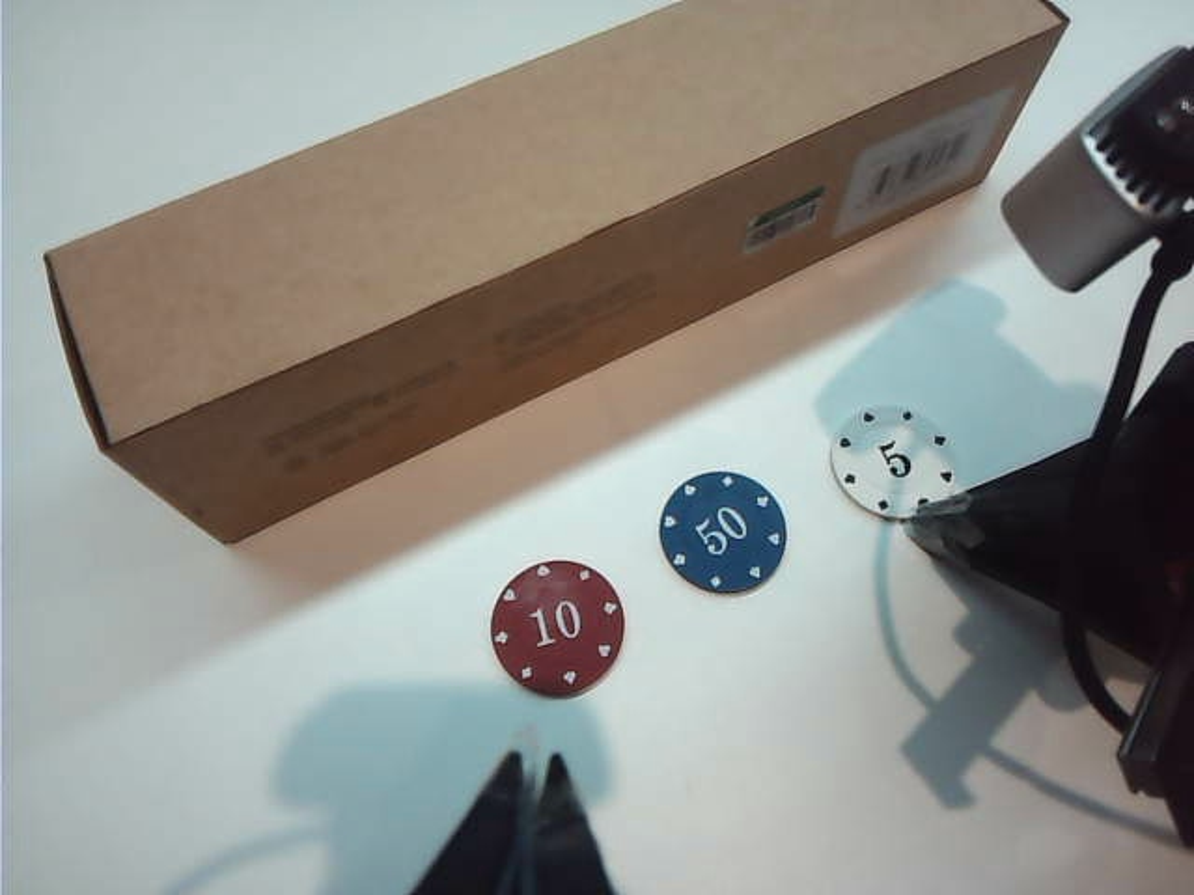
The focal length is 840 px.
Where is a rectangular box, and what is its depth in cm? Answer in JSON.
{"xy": [560, 243], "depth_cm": 22.1}
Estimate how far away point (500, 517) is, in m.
0.261
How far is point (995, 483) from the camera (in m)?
0.235
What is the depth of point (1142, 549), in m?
0.186
